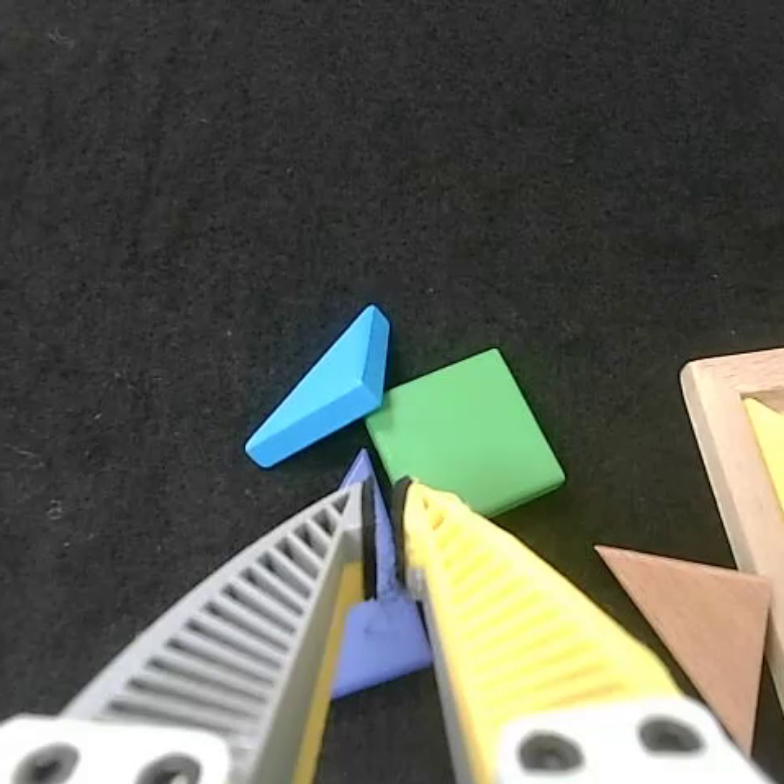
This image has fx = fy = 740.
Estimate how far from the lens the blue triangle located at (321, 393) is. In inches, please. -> The camera is 6.5 inches from the blue triangle located at (321, 393).
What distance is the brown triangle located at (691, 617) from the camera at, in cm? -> I'd estimate 15.6 centimeters.
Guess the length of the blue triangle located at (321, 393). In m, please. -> Best guess, 0.039 meters.
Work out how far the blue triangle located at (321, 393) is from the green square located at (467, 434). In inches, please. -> 1.3 inches
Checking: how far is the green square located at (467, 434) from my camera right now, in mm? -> I'd say 167 millimeters.
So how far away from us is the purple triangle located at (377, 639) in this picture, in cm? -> Roughly 14.9 centimeters.
